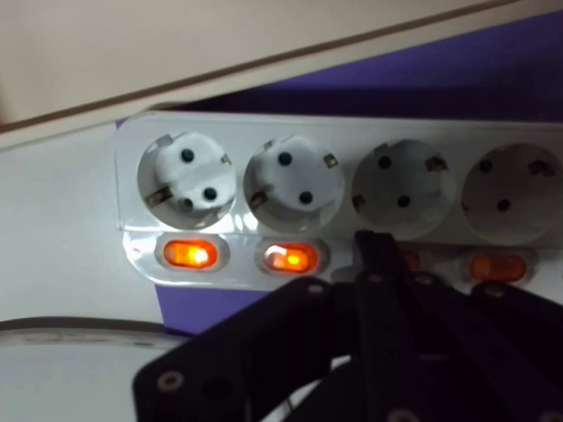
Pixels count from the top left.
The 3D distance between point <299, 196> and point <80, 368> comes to 16.1 cm.
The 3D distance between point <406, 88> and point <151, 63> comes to 11.5 cm.
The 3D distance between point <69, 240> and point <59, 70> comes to 8.3 cm.
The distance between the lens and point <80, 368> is 24.1 cm.
